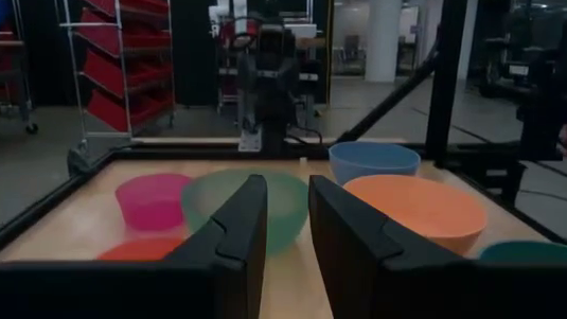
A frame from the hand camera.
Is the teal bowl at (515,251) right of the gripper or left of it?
Right.

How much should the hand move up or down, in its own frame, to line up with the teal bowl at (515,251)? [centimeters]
17.1 centimeters down.

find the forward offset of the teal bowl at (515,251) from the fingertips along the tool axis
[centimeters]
~17.9 centimeters.

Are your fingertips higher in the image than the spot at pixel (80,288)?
Yes.

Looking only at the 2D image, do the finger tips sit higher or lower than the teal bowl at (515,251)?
Higher.

